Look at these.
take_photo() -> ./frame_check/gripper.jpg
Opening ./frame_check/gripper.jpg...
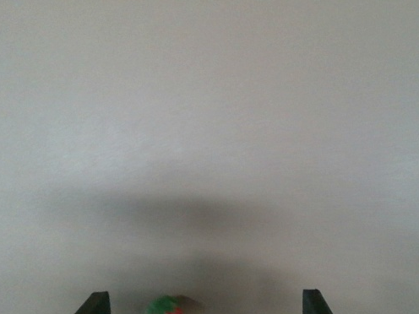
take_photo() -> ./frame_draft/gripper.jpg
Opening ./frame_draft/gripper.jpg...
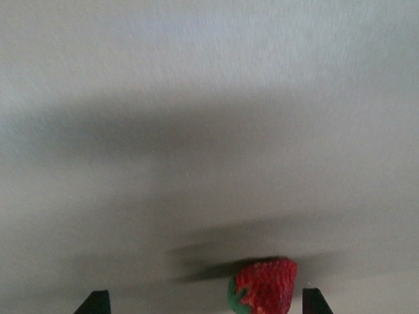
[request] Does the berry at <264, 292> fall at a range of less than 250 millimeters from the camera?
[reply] Yes
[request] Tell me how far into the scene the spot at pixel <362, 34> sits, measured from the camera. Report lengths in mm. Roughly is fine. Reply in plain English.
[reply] About 144 millimeters.
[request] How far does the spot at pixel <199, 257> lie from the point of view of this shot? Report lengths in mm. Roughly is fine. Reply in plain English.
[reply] Roughly 173 millimeters.
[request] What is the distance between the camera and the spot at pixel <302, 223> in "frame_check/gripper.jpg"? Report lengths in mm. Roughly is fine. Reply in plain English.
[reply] It's roughly 243 millimeters from the lens.
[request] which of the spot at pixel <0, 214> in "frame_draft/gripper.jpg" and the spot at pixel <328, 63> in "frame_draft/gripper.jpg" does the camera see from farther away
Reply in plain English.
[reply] Looks like the spot at pixel <0, 214> in "frame_draft/gripper.jpg".
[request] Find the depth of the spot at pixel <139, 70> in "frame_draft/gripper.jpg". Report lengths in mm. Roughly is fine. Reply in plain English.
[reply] Its depth is about 153 millimeters.
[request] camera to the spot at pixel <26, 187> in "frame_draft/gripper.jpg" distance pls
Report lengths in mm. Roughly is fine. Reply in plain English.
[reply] Estimated at 167 millimeters.
